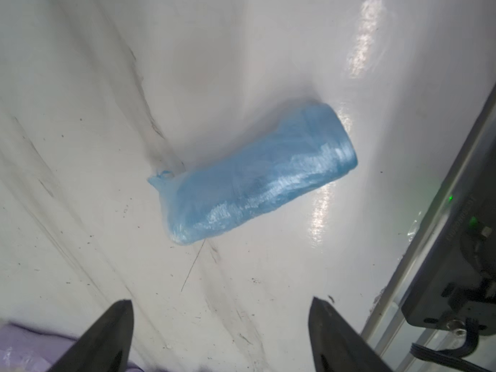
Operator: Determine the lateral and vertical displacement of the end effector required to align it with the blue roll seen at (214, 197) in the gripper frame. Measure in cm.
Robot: left by 0.5 centimetres and up by 2.0 centimetres
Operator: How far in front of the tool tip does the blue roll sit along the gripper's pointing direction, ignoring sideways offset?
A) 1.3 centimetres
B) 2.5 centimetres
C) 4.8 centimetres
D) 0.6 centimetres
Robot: C
